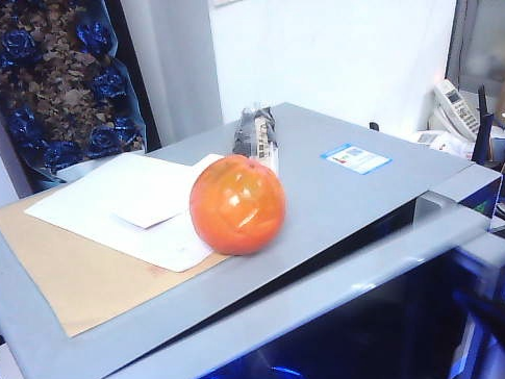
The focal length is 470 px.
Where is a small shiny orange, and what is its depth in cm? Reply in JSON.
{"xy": [237, 195], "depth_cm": 34.6}
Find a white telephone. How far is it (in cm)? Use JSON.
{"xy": [453, 117], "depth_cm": 103.7}
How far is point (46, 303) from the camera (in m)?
0.36
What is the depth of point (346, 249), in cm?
40.7
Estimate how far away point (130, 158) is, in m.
0.55
